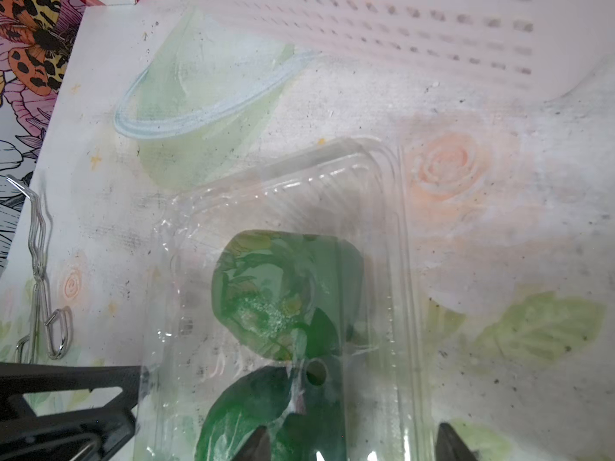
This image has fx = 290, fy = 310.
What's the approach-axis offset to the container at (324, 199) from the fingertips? Measured along the approach axis, the fingertips are short of the container at (324, 199) by 130 millimetres.
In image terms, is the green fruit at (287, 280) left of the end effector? Yes.
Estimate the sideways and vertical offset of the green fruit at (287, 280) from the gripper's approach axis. Aligning the claw with the green fruit at (287, 280) in the end effector's frame takes 31 millimetres left and 23 millimetres up.
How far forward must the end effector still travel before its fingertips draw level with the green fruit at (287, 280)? Along where the gripper points, the separation between its tips and the green fruit at (287, 280) is 56 millimetres.
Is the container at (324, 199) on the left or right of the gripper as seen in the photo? Relative to the gripper, the container at (324, 199) is on the left.
